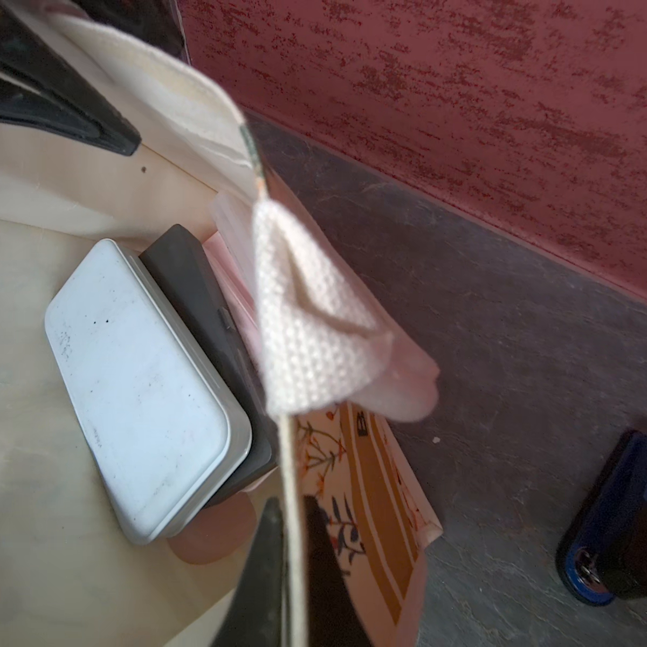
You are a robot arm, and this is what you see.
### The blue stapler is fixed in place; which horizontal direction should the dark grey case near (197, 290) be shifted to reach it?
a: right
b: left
a

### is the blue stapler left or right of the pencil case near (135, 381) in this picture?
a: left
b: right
b

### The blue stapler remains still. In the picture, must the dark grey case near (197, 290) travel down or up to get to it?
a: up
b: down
b

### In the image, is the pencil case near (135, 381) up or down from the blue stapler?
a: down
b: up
b

